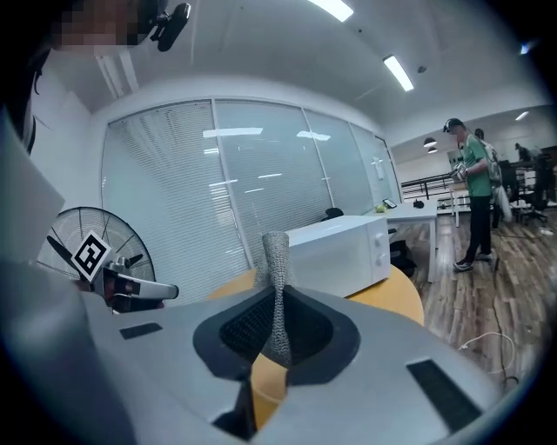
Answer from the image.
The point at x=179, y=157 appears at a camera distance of 83.5 cm.
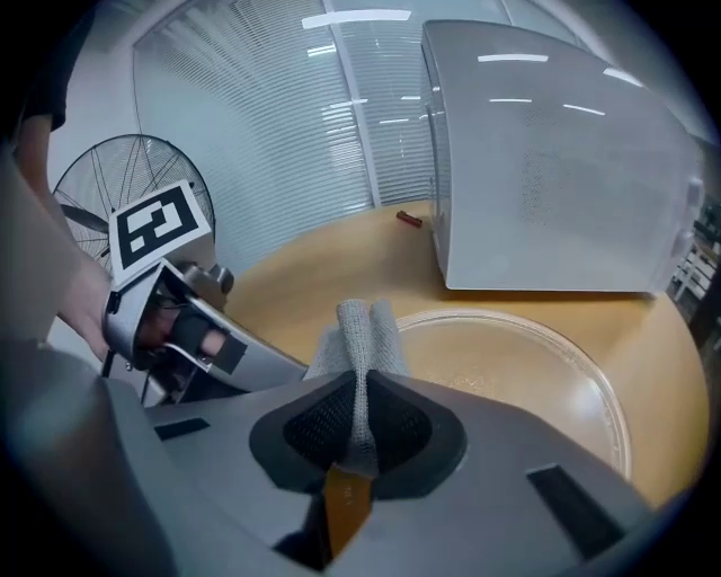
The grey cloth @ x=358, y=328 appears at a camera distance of 11.4 cm.
